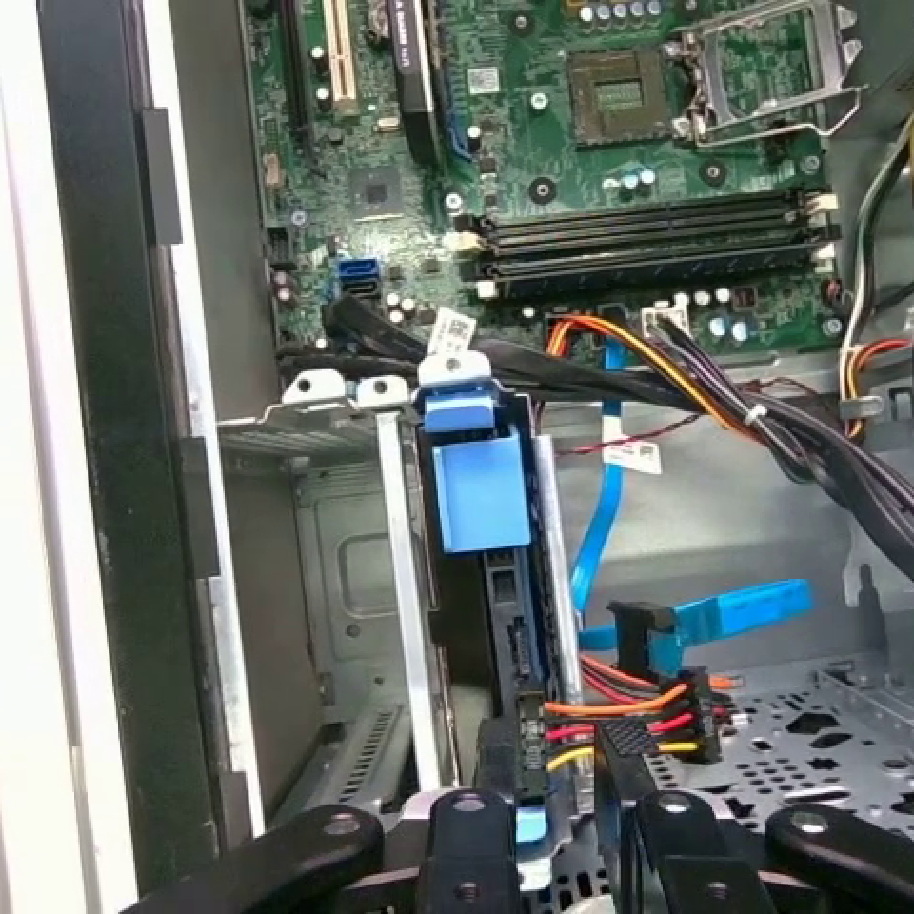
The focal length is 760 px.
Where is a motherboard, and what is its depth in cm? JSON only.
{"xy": [629, 115], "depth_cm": 32.5}
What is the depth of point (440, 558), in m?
0.186
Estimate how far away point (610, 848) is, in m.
0.129
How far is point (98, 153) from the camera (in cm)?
16.5
